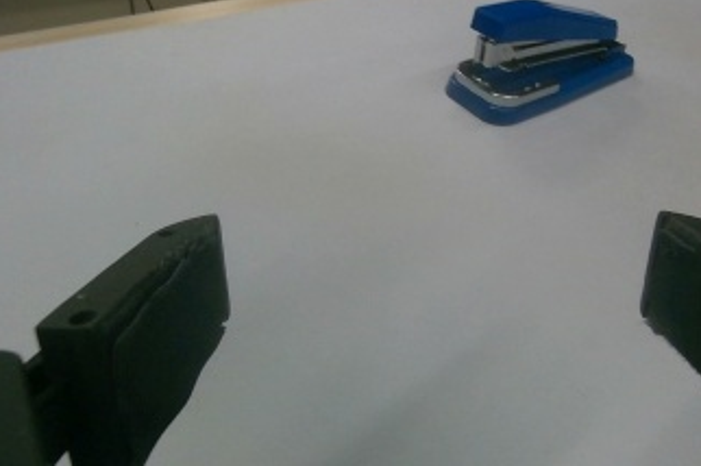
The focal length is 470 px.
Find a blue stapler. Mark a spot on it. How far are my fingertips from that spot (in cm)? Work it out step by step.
Where the fingertips would meet: at (428, 236), depth ≈ 11.4 cm
Blue stapler: at (549, 53), depth ≈ 29.3 cm
Ahead = object depth - fingertip depth = 29.3 - 11.4 = 17.9 cm
Right of the fingertips ≈ 9.1 cm
Down from the fingertips ≈ -10.2 cm
Total distance = √(ahead² + right² + down²) = √(17.9² + 9.1² + (-10.2)²) = 22.5 cm
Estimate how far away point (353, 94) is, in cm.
30.2
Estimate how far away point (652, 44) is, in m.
0.368
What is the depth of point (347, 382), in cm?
16.1
